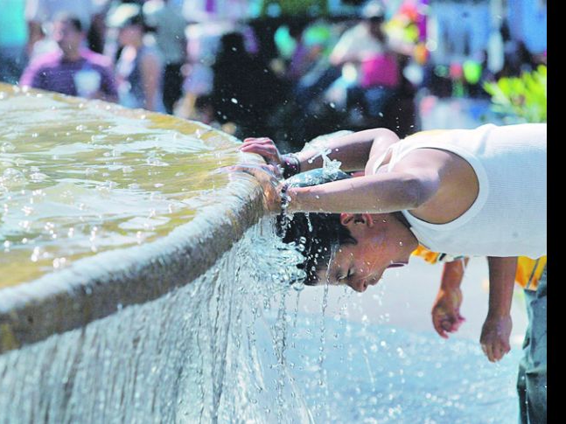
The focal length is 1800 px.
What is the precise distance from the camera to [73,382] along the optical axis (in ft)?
9.94

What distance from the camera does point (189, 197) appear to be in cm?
426

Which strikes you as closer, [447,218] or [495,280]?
[447,218]

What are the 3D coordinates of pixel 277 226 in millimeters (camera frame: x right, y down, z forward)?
(-16, 44, 5336)

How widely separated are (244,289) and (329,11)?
9734 mm

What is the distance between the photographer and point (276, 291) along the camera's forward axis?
570 centimetres

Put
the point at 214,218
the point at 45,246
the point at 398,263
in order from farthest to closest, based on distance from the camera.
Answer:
the point at 398,263 → the point at 214,218 → the point at 45,246

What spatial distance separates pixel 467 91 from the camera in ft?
46.1

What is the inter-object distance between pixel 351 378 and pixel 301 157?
6.37ft

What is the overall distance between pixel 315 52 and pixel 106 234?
1070 centimetres

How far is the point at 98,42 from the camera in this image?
13.8 metres

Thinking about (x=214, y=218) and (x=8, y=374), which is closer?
(x=8, y=374)

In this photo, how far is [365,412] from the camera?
24.8 feet

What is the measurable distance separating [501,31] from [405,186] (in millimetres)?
9304

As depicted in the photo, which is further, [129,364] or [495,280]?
[495,280]

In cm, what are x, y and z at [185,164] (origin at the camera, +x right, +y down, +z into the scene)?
(-29, -14, 542)

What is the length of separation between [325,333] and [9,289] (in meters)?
6.54

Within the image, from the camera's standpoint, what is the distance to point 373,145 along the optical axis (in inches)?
265

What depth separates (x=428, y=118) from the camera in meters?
13.3

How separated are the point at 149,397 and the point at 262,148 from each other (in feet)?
8.41

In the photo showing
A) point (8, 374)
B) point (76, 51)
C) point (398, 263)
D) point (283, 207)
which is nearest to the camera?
point (8, 374)

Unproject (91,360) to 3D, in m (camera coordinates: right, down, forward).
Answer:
(-0.32, 0.25, 3.05)

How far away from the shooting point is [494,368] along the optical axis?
28.7 feet
